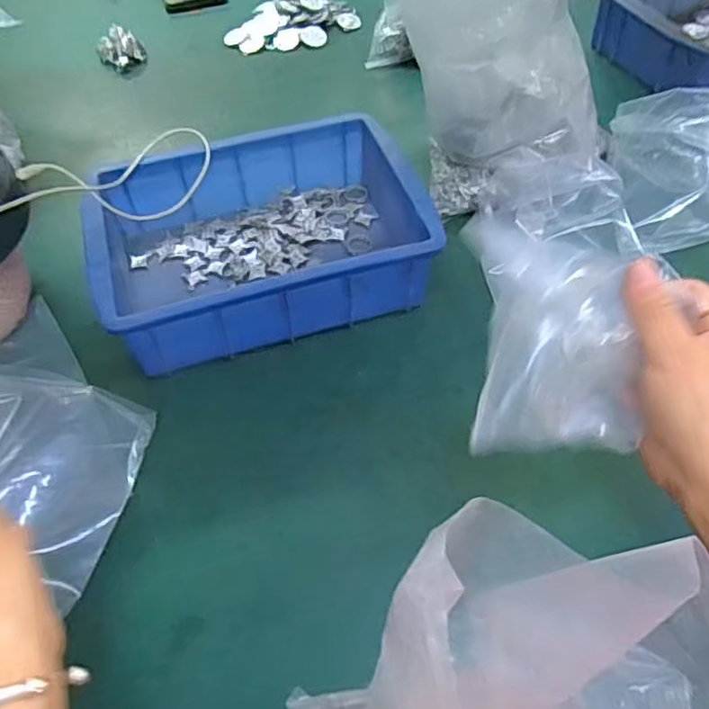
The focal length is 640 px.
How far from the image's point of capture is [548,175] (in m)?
0.520

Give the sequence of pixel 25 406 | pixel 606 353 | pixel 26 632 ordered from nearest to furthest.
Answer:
pixel 26 632, pixel 606 353, pixel 25 406

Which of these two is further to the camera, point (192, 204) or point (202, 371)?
point (192, 204)

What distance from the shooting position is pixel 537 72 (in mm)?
503

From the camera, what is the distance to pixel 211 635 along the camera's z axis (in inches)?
14.37

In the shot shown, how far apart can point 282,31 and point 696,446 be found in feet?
2.193

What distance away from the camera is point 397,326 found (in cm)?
49.9

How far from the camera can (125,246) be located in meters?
0.546

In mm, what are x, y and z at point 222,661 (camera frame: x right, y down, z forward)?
(-73, 171, 357)

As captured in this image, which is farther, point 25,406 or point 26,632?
point 25,406

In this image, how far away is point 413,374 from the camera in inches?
18.42

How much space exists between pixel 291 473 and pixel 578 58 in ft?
1.328

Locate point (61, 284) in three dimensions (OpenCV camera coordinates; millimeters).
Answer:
(-235, -56, 513)

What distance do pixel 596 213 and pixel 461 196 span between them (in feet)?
0.372

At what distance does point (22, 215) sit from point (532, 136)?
39.9cm

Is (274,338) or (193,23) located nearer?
(274,338)

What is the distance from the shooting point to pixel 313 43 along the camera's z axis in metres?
0.753

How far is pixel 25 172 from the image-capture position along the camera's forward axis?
1.469ft

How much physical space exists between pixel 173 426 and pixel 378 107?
430mm

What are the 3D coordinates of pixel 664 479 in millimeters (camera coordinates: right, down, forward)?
(156, 63, 322)

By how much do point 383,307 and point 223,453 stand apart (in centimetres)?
16.4

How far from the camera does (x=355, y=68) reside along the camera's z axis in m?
0.729

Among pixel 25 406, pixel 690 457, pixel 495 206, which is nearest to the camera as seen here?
pixel 690 457
